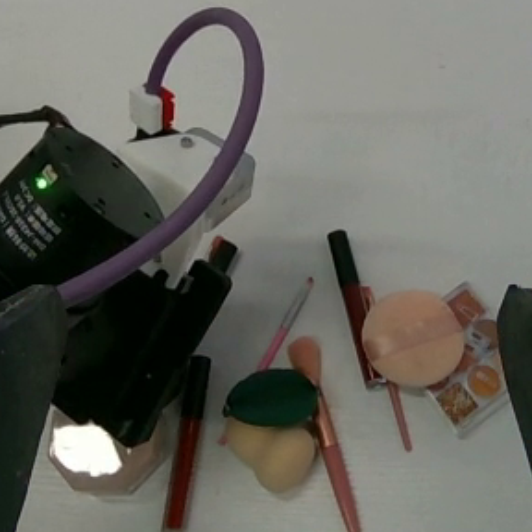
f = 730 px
Input: The location of the pink compact at column 412, row 333: how do I move the green puff at column 272, row 398 there, using the camera's left/right, up/down and forward/back? (Unit: millimetres) Use signs: + is right and down and forward.
Output: +83, -34, +15
Input: is the pink compact more than 30mm across
Answer yes or no.
Output: yes
